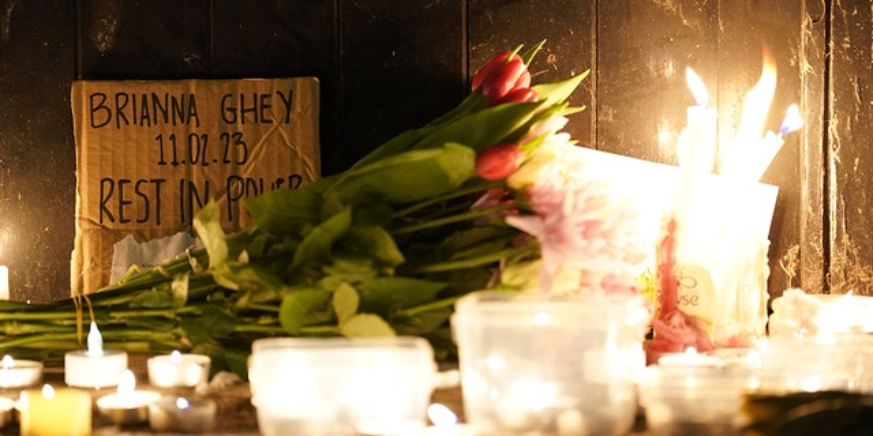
Distance from the tea light candle @ (94, 364) to the lit candle @ (699, 130)? In cm, please. Between the lit candle @ (699, 130) and the tea light candle @ (94, 364), the distance is 44 cm.
Give me the range from the camera to point (82, 164). In cm, please. Relative to the camera, point (82, 164) sits at a depth of 136 cm.
Give the depth of the candle flame @ (757, 102) relative to the camera. In cm, please. The camera is separated from the candle flame @ (757, 102) by 122 cm.
How far are the candle flame @ (757, 102) and the cardboard sign @ (180, 157) from each other? In cm, please. The direct distance between the candle flame @ (757, 102) and the cardboard sign @ (180, 157) works out to 49 cm.
distance camera the cardboard sign @ (180, 157)
In cm, please. The z-distance from the camera to the cardboard sign @ (180, 157) is 136 cm.
Range to the tea light candle @ (94, 364)? In cm, please. The depth of the tea light candle @ (94, 364) is 103 cm.
What is the distance between the camera and the green leaf @ (405, 176)? In cm, please. Relative to the camera, the green leaf @ (405, 176) sits at a depth of 99 cm.
Can you tell how far the lit candle @ (699, 130) is from the camera? In cm, please. The depth of the lit candle @ (699, 130) is 112 cm.
